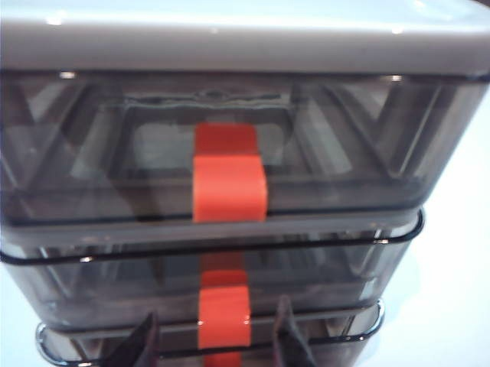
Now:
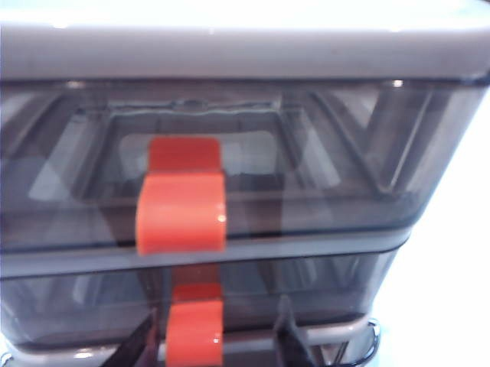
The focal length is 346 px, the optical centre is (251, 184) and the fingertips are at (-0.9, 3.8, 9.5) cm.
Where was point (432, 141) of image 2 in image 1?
[439, 130]
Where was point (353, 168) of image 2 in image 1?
[364, 156]
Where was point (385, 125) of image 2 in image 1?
[396, 116]
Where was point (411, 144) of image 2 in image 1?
[420, 133]
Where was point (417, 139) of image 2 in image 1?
[426, 129]
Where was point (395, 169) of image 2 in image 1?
[405, 156]
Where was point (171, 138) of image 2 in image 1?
[210, 122]
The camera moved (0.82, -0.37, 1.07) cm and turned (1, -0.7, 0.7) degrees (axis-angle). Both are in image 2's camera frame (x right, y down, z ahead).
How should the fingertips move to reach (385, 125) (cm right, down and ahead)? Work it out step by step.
Same point in image 1: (396, 116)
Lens distortion: small
With the camera's turn undone = (396, 116) rotated by (-1, 0.7, -0.7) degrees = (400, 120)
Parallax in x = 400 - 385 = 15 px
Pixels from centre = 400 - 251 = 149 px
Depth = (focal length · move right - pixels from centre · move ahead) / parallax = (346 · 0.82 - 149 · 1.07) / 15 = (283.72 - 159.43) / 15 = 124.29 / 15 = 8.3 cm
Right of the camera = (x - centre x) · depth / focal length = (385 - 251) · 8.3 / 346 = 3.2 cm
Down from the camera = (y - centre y) · depth / focal length = (125 - 184) · 8.3 / 346 = -1.4 cm
Offset = (right, down, depth) - fingertips = (3.2, -1.4, 8.3) - (-0.9, 3.8, 9.5) = (4.1, -5.2, -1.2) cm
Is that point where the fingertips would close? no
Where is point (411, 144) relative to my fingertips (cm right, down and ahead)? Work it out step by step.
Same point in image 1: (420, 133)
Lens distortion: small
With the camera's turn undone = (420, 133) rotated by (-1, 0.7, -0.7) degrees = (424, 137)
Parallax in x = 424 - 411 = 13 px
Pixels from centre = 424 - 251 = 173 px
Depth = (focal length · move right - pixels from centre · move ahead) / parallax = (346 · 0.82 - 173 · 1.07) / 13 = (283.72 - 185.11) / 13 = 98.61 / 13 = 7.6 cm
Right of the camera = (x - centre x) · depth / focal length = (411 - 251) · 7.6 / 346 = 3.5 cm
Down from the camera = (y - centre y) · depth / focal length = (144 - 184) · 7.6 / 346 = -0.9 cm
Offset = (right, down, depth) - fingertips = (3.5, -0.9, 7.6) - (-0.9, 3.8, 9.5) = (4.4, -4.7, -1.9) cm
Is that point where the fingertips would close? no
